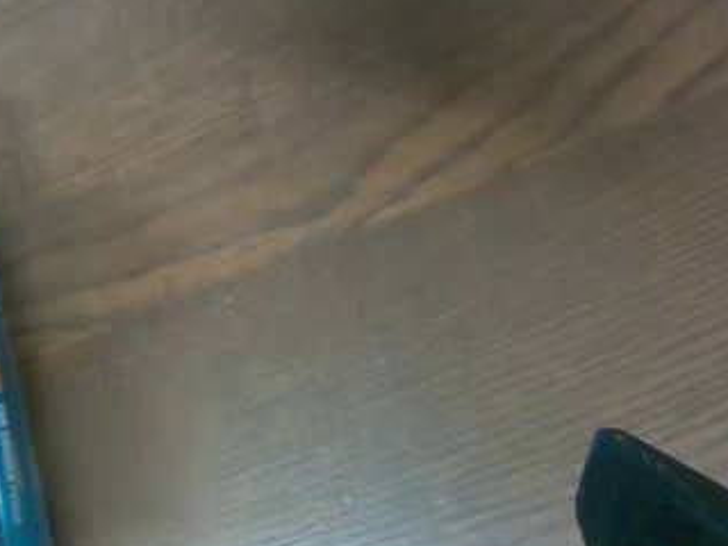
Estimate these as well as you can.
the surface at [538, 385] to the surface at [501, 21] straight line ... 0.17 m
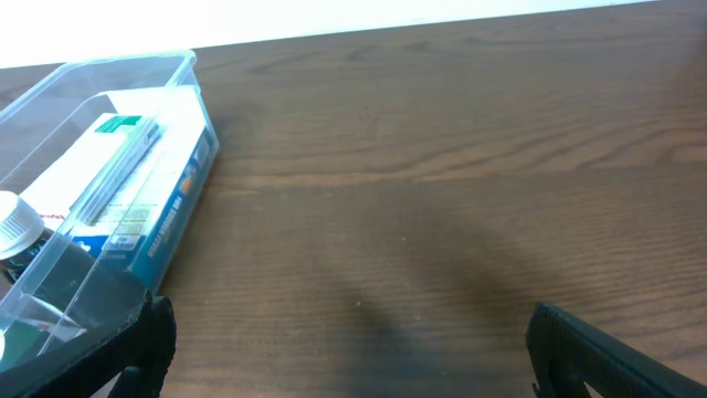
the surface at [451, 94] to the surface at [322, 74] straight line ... 0.17 m
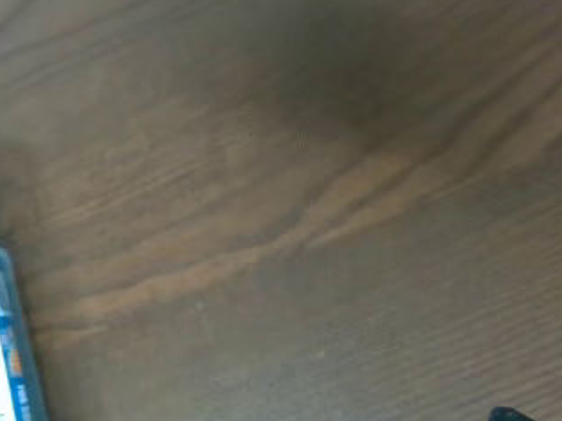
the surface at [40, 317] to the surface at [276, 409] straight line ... 0.17 m
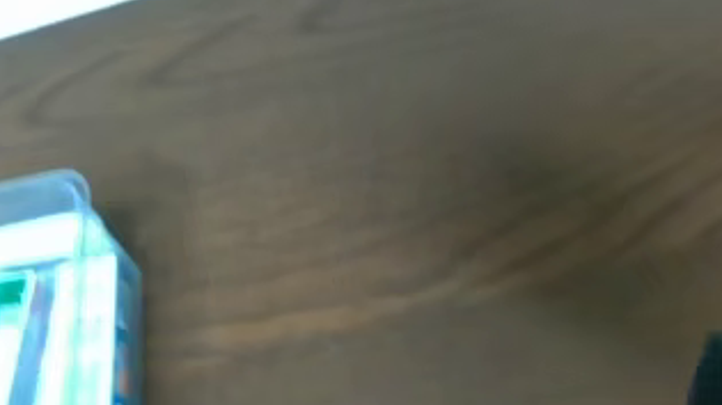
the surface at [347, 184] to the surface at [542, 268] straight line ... 0.14 m
